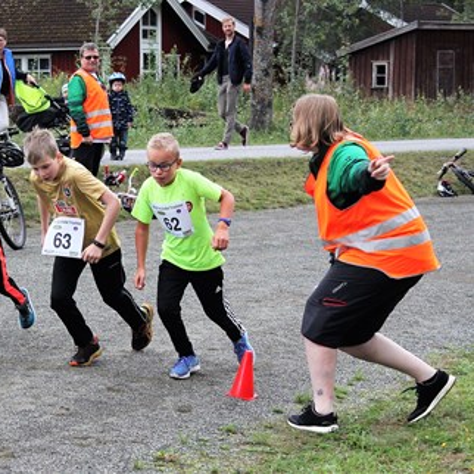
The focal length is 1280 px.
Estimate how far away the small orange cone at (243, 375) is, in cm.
719.1
